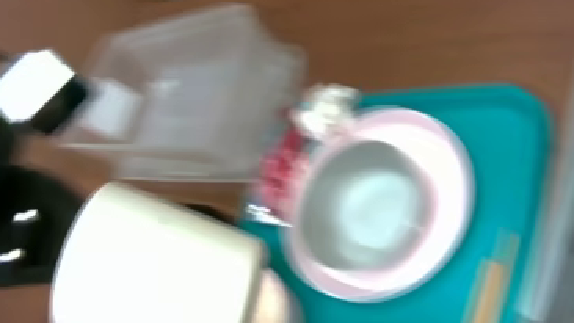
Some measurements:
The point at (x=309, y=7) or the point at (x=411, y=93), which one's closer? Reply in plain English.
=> Between the point at (x=309, y=7) and the point at (x=411, y=93), the nearer to the camera turns out to be the point at (x=411, y=93).
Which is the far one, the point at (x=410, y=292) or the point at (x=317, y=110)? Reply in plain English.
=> Of the pair the point at (x=410, y=292) and the point at (x=317, y=110), the one farther out is the point at (x=317, y=110).
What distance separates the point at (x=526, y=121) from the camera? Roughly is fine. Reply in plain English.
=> Along the camera's viewing axis, the point at (x=526, y=121) is 419 millimetres out.
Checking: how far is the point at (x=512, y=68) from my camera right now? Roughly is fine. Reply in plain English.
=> Along the camera's viewing axis, the point at (x=512, y=68) is 454 millimetres out.
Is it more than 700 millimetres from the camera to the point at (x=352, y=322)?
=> no
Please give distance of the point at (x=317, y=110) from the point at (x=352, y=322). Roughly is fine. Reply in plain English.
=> The direct distance between the point at (x=317, y=110) and the point at (x=352, y=322) works out to 218 millimetres.
